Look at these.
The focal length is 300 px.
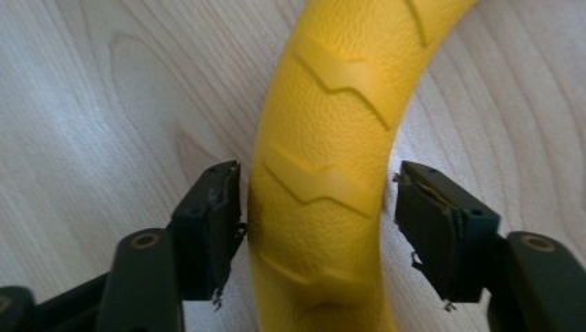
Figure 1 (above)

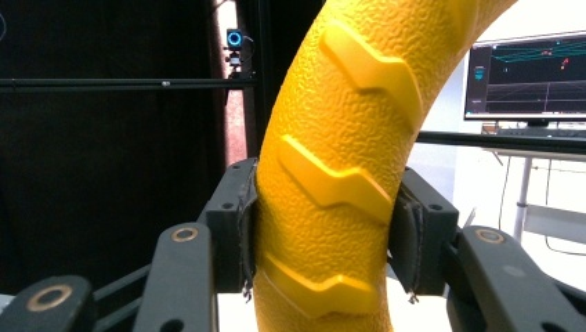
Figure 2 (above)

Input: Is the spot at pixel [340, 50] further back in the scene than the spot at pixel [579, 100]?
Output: no
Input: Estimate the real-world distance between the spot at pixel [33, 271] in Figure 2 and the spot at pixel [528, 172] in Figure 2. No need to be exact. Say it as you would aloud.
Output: two hundred centimetres
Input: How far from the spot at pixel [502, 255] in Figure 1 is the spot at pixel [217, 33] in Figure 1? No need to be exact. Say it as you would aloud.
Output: eleven centimetres
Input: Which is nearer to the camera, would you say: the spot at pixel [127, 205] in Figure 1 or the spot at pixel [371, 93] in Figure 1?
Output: the spot at pixel [371, 93] in Figure 1
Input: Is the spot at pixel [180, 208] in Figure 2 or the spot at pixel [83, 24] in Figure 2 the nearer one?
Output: the spot at pixel [83, 24] in Figure 2
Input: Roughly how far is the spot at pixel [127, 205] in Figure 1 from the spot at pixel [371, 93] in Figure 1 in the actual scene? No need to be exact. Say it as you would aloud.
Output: ten centimetres
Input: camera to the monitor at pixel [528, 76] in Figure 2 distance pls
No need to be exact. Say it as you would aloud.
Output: one hundred twenty-six centimetres
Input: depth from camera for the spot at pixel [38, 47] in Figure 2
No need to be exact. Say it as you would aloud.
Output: ninety centimetres
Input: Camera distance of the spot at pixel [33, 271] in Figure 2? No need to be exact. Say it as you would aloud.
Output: ninety-eight centimetres
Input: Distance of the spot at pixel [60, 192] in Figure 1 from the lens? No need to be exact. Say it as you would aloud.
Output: twelve centimetres
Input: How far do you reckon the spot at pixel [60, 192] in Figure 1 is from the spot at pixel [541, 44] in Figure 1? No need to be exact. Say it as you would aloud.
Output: nineteen centimetres
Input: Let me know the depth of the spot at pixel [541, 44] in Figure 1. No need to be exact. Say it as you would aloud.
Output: eleven centimetres
